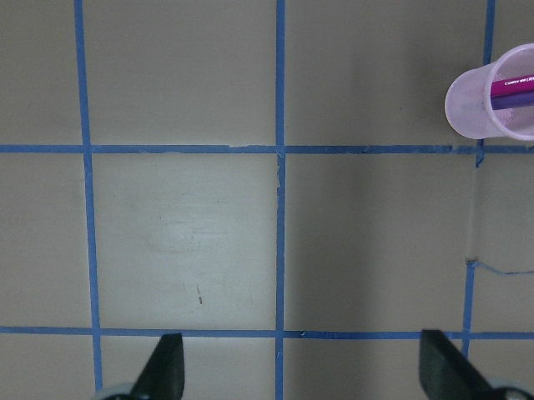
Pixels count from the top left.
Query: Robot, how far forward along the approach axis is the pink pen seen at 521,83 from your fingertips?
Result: 24.9 cm
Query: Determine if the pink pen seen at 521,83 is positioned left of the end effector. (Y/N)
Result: N
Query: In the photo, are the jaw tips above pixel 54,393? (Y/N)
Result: Y
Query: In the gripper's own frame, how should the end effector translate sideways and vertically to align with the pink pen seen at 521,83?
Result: 24.0 cm right, 15.0 cm up
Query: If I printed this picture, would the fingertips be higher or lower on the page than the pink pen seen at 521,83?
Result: lower
